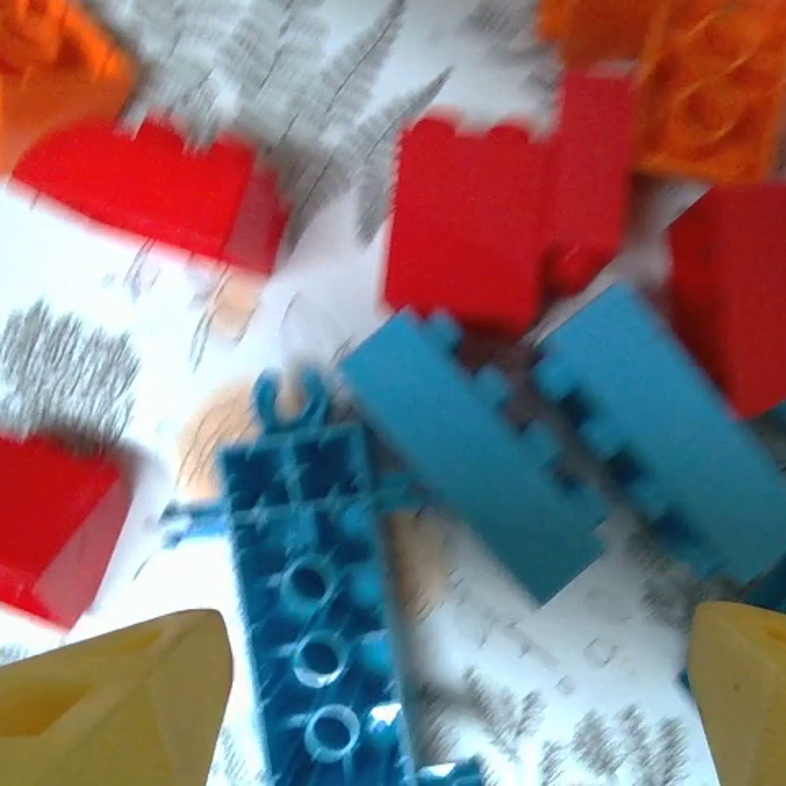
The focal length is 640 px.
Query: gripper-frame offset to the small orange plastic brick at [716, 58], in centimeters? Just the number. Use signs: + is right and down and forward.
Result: (5.7, -7.9, 8.7)
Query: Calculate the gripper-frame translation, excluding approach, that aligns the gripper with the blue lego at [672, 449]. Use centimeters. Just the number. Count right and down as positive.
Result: (4.3, -0.8)
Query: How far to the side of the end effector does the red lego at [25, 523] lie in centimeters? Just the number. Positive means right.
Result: -9.3
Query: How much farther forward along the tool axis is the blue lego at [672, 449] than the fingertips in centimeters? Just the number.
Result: 4.0
